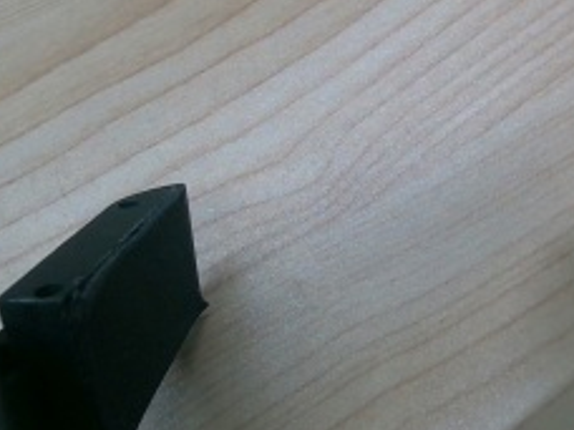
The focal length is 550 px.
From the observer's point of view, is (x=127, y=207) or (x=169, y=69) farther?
(x=169, y=69)

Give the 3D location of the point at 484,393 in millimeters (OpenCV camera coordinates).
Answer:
(34, 31, 90)

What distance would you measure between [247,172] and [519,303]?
0.197 feet

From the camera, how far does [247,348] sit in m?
0.099

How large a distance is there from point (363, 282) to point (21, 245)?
0.067m

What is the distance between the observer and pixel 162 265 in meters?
0.081

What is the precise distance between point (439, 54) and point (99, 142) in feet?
0.253

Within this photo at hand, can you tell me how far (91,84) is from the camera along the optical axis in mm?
131

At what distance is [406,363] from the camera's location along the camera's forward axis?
94mm

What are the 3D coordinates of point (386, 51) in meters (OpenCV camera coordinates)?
(0.023, -0.038, 0.126)

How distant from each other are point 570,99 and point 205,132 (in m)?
0.080

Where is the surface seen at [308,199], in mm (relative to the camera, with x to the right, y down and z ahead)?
(5, -3, 111)

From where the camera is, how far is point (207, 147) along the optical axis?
12.0 centimetres

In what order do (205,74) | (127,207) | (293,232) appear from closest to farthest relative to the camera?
(127,207) → (293,232) → (205,74)

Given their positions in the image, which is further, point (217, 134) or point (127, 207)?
point (217, 134)

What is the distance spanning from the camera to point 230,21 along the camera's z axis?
5.32 inches

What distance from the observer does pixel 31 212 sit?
0.118 meters

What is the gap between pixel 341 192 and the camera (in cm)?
11.1

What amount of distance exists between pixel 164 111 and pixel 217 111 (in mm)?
11

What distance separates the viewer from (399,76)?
4.81 inches

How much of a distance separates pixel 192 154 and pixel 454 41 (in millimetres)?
65

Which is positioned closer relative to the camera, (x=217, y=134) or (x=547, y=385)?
(x=547, y=385)

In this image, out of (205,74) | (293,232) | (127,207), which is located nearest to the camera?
(127,207)
